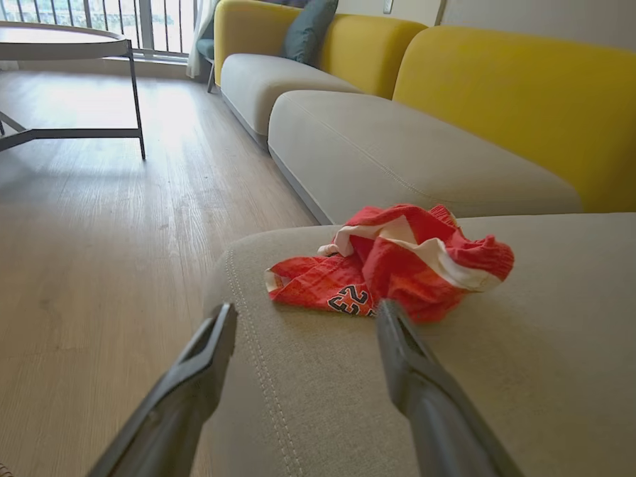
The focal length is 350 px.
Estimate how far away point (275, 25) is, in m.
2.52
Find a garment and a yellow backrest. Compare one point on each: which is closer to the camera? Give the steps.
Garment: pixel (399, 256), depth ≈ 31.6 cm
Yellow backrest: pixel (605, 112), depth ≈ 89.7 cm
Depths: 31.6 < 89.7
Closer to the camera: garment
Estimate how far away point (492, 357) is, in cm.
31.3
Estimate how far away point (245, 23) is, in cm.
249.2
